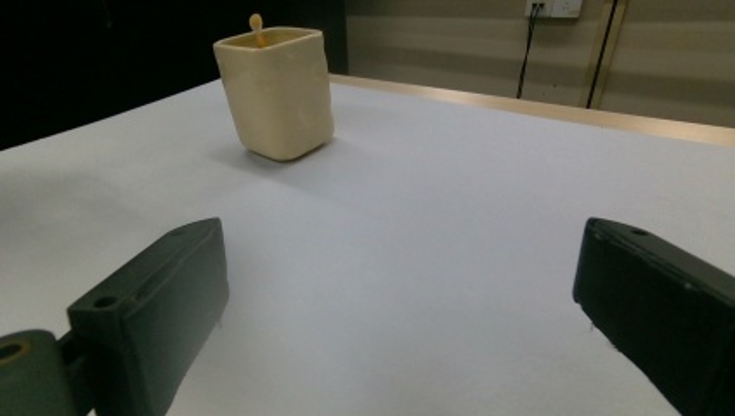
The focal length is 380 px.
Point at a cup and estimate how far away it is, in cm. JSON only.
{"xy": [274, 75], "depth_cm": 32.2}
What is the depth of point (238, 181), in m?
0.353
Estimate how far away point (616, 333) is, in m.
0.073
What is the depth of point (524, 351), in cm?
18.7
